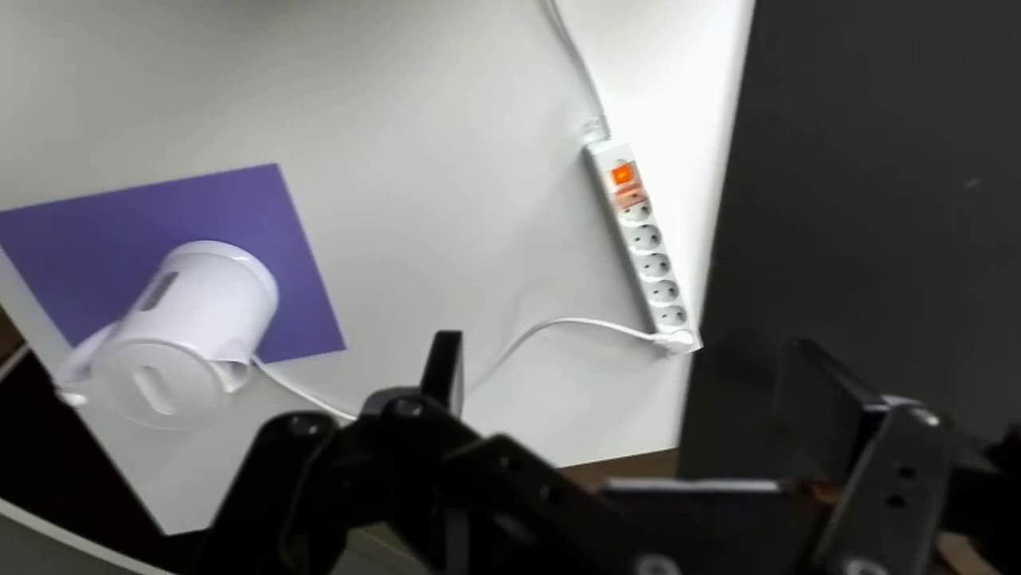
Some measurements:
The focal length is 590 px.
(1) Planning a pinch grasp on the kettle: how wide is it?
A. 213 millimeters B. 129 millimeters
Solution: B
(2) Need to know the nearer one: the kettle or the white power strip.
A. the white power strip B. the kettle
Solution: B
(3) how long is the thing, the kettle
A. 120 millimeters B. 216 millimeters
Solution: B
